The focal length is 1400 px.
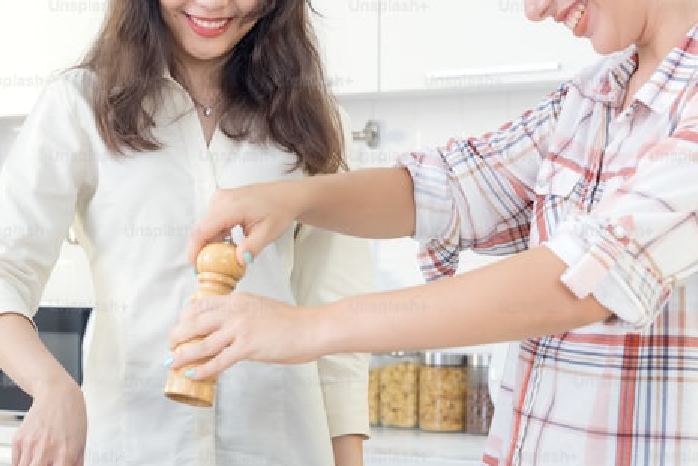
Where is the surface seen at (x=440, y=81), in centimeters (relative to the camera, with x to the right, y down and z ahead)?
(20, -34, 316)

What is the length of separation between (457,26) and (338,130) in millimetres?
1384

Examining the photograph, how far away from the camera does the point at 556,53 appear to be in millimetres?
3020

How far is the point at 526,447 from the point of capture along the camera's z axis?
55.8 inches

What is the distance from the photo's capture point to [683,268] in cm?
121

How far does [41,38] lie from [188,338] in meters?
2.63

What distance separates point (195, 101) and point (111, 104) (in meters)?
0.13

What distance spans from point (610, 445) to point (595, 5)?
1.43ft

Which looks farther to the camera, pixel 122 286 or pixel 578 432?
pixel 122 286

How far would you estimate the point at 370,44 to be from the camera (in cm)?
324

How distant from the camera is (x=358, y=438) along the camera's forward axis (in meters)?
1.75

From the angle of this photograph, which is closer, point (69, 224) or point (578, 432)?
point (578, 432)

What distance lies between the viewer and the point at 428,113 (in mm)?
3512

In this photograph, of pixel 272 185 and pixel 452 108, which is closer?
pixel 272 185

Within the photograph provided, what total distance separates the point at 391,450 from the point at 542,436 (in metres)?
1.57

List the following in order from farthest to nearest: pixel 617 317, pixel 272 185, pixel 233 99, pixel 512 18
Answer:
1. pixel 512 18
2. pixel 233 99
3. pixel 272 185
4. pixel 617 317

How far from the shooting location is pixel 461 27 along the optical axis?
3.13 meters

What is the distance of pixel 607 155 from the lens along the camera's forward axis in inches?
57.1

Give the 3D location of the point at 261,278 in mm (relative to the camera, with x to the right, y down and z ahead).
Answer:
(-103, 54, 1643)

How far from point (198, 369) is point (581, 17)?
55cm

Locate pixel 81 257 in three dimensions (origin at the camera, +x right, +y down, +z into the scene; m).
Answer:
(-0.69, 0.06, 3.58)

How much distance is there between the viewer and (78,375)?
332cm

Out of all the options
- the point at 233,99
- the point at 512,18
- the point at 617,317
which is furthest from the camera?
the point at 512,18
